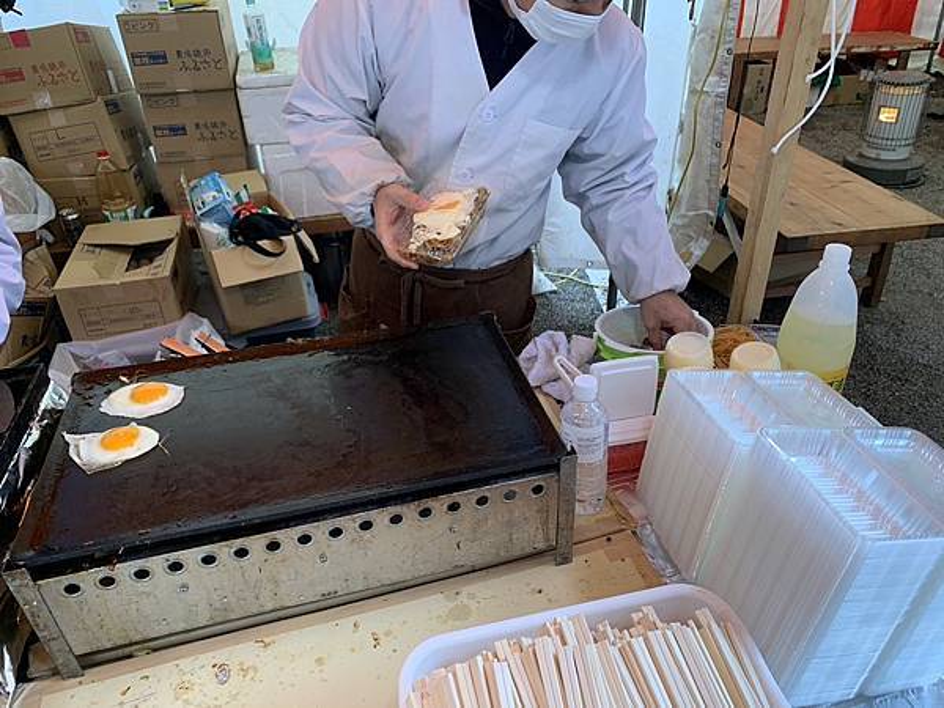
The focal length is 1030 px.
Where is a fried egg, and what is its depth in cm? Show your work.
Position in the image: (110, 447)
Endpoints: (70, 455), (159, 438)
Apparent span = sqrt((159 - 70)^2 + (455 - 438)^2) = 91 px
Actual span: about 11.2 cm
Distance from the camera = focal length * actual span / apparent span = 1030 * 11.2 / 91 = 126.8 cm
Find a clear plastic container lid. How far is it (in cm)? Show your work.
Position in the image: (853, 485)
Endpoints: (765, 430), (936, 537)
Apparent span = sqrt((936 - 765)^2 + (537 - 430)^2) = 202 px
Actual span: about 21.3 cm
Distance from the camera = focal length * actual span / apparent span = 1030 * 21.3 / 202 = 108.6 cm
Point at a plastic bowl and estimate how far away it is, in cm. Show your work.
Position in the image: (631, 334)
Endpoints: (597, 335), (713, 331)
Apparent span = sqrt((713 - 597)^2 + (335 - 331)^2) = 116 px
Actual span: about 19.2 cm
Distance from the camera = focal length * actual span / apparent span = 1030 * 19.2 / 116 = 170.5 cm
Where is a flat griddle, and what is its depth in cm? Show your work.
Position in the image: (290, 441)
Endpoints: (30, 507), (526, 384)
Apparent span = sqrt((526 - 30)^2 + (507 - 384)^2) = 511 px
Actual span: about 63.1 cm
Distance from the camera = focal length * actual span / apparent span = 1030 * 63.1 / 511 = 127.2 cm
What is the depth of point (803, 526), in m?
1.090
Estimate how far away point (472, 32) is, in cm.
163.8
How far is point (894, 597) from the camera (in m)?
1.068
